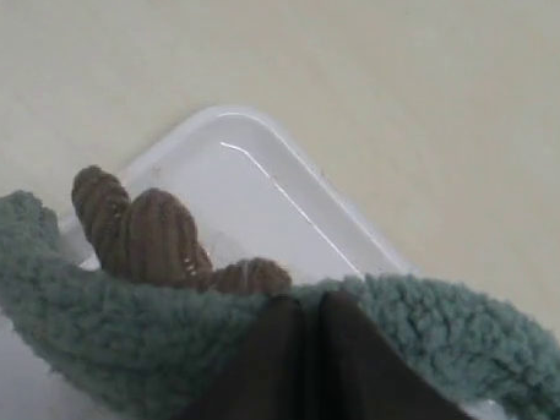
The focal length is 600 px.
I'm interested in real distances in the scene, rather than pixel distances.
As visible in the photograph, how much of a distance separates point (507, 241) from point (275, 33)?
0.166 metres

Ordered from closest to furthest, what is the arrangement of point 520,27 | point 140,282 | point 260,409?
point 260,409
point 140,282
point 520,27

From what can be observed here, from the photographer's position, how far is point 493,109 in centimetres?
34.0

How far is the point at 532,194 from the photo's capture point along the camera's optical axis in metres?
0.335

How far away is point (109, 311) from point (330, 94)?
0.699 ft

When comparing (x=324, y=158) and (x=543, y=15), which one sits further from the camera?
(x=543, y=15)

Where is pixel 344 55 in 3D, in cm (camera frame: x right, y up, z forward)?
(3.5, 8.2, 32.0)

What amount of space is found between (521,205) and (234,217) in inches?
6.35

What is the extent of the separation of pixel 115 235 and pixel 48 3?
0.606ft

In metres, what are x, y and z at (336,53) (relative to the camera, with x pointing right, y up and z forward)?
(0.030, 0.083, 0.319)

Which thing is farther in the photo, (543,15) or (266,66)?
(543,15)

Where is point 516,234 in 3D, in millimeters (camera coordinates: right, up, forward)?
(128, -13, 327)

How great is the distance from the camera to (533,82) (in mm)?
352

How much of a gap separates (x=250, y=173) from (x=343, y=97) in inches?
2.65

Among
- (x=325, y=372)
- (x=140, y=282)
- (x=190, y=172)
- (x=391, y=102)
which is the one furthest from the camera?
(x=391, y=102)

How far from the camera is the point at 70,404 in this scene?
0.249 meters

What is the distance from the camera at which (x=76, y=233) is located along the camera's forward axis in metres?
0.261

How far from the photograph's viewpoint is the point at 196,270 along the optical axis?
139mm

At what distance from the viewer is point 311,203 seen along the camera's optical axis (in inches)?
11.54

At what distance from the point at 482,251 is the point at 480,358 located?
0.195 metres

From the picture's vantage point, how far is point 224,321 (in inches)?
4.70

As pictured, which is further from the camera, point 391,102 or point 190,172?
point 391,102

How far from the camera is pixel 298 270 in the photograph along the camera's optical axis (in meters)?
0.287
